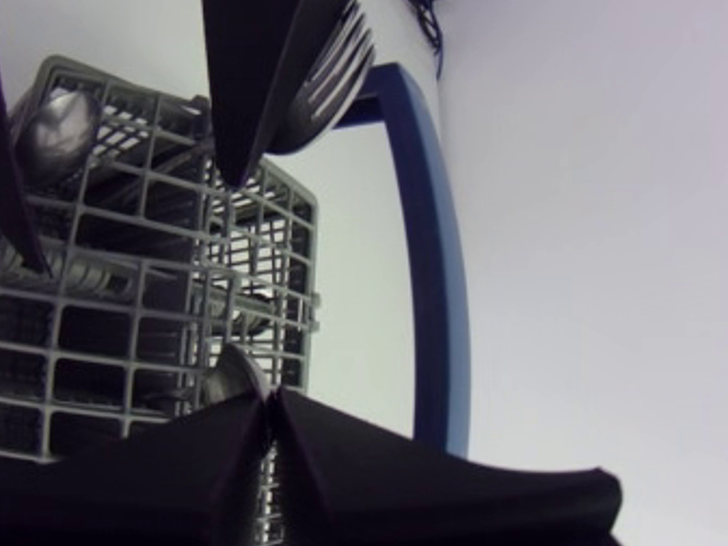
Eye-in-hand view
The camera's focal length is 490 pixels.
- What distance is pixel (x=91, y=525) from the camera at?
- approx. 33 mm
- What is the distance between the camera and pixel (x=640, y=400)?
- approx. 547 mm
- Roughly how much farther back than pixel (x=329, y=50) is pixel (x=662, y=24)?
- approx. 509 mm
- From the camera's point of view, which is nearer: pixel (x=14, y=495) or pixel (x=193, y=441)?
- pixel (x=14, y=495)
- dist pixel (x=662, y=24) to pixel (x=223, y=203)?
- approx. 819 mm
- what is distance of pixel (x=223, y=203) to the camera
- approx. 190 mm
